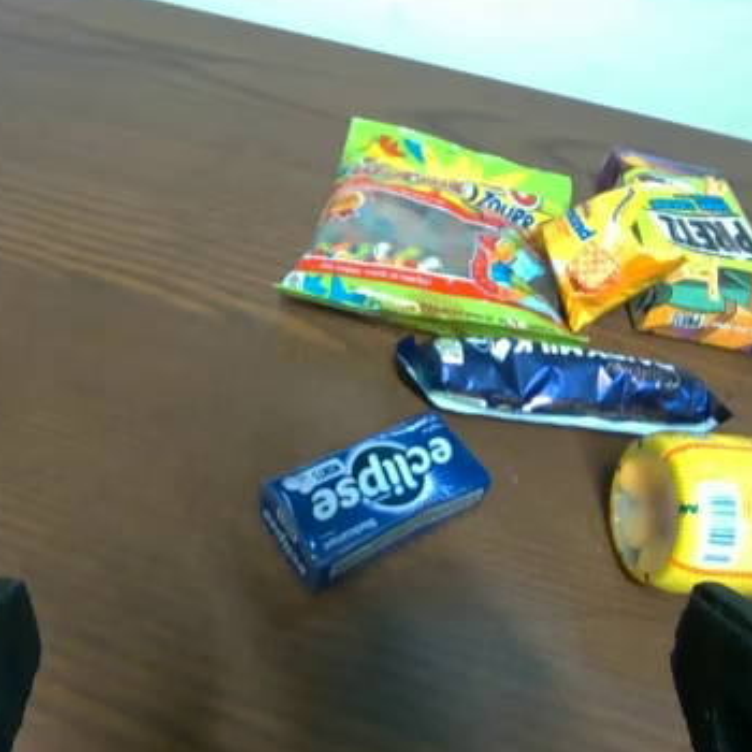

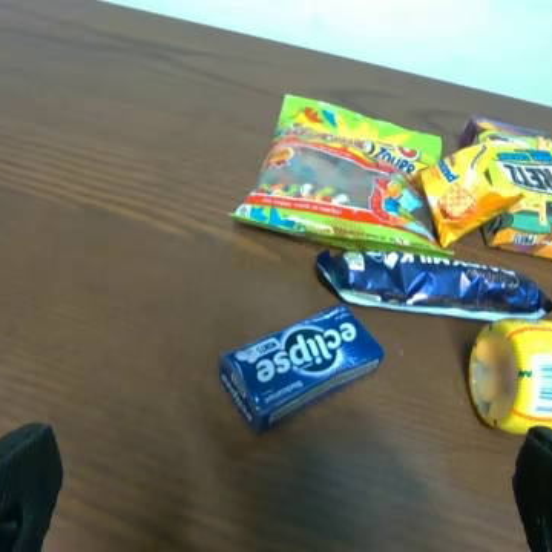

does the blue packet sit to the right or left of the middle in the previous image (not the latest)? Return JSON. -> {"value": "right"}
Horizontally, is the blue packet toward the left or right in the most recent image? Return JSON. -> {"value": "right"}
